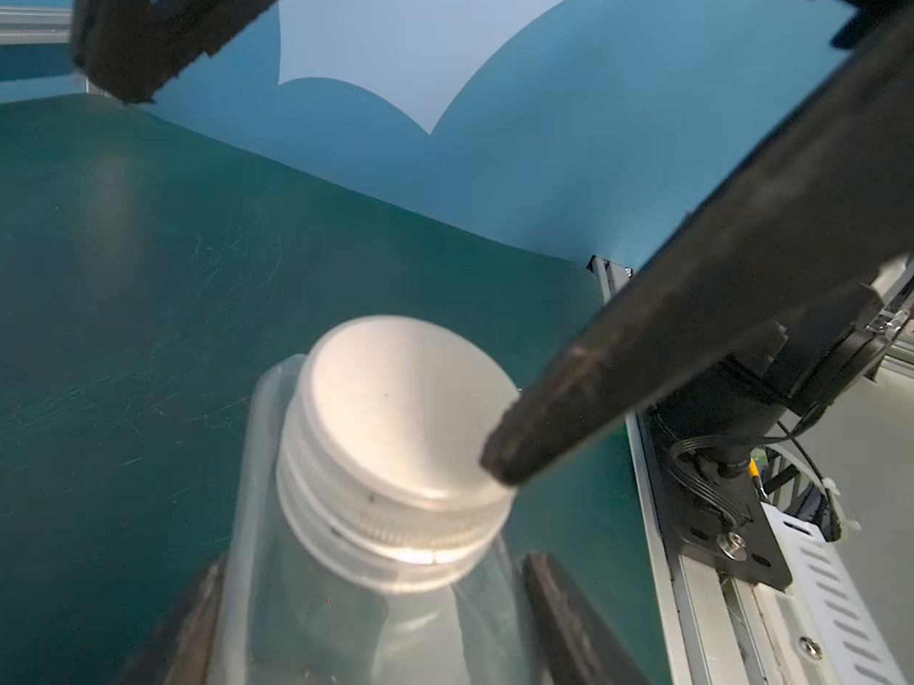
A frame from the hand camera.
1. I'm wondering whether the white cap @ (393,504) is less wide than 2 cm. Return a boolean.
false
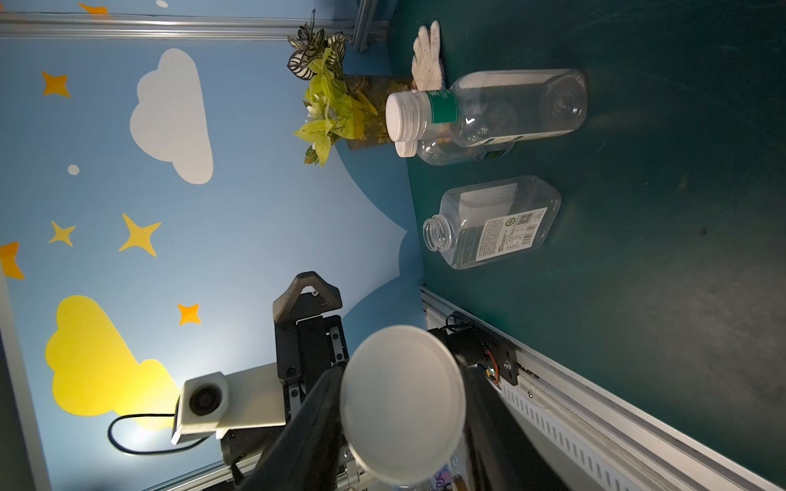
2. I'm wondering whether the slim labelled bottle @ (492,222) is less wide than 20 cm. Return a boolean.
true
